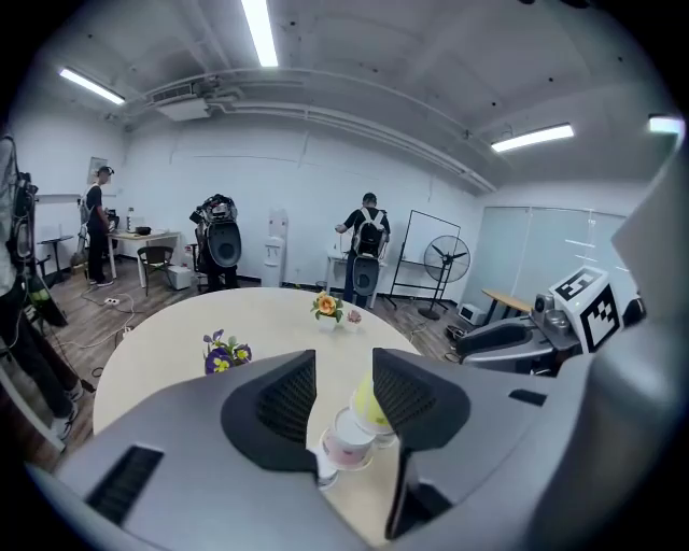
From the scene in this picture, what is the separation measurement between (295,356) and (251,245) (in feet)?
9.275

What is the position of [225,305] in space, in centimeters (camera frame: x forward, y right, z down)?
(59.5, -49.4, 14.3)

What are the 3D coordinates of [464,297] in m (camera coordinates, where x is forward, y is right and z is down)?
(3.144, 2.749, 0.594)

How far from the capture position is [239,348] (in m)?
0.260

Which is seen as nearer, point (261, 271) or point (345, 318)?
point (345, 318)

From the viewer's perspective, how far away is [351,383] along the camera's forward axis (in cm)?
37.7

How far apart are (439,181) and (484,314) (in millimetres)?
2763

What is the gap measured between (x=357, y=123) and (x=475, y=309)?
12.263ft

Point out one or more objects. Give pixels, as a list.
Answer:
- pink-banded cup [347, 443]

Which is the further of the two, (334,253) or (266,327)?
(334,253)

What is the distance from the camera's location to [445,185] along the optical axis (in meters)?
2.796

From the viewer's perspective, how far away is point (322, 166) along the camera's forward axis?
238.6 cm

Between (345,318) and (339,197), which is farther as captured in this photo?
(339,197)

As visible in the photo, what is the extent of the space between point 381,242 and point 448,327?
162.2 cm

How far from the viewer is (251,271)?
2.565 metres

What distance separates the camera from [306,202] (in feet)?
8.146

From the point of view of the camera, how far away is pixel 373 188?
2604 millimetres

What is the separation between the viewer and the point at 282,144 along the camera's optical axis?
85.97 inches
